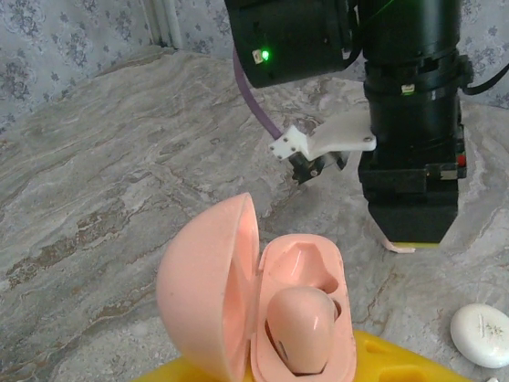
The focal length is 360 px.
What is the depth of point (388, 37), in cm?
18.2
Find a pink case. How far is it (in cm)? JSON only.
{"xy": [213, 290], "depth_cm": 5.6}
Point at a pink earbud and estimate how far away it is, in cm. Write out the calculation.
Position in the image: (301, 315)
Endpoints: (301, 287), (301, 374)
Size in the image = 374 - 287 = 87 px
Physical size ~ 1.5 cm
Distance = focal length * physical size / size in the image = 360 * 1.5 / 87 = 6.2 cm
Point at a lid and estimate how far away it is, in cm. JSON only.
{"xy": [207, 271], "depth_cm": 5.7}
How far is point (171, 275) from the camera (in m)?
0.06
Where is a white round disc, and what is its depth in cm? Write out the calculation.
Position in the image: (485, 335)
Endpoints: (472, 362), (498, 309)
Size in the image = sqrt((498 - 472)**2 + (362 - 309)**2) = 59 px
Physical size ~ 4.7 cm
Distance = focal length * physical size / size in the image = 360 * 4.7 / 59 = 28.7 cm
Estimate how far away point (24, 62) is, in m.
0.47
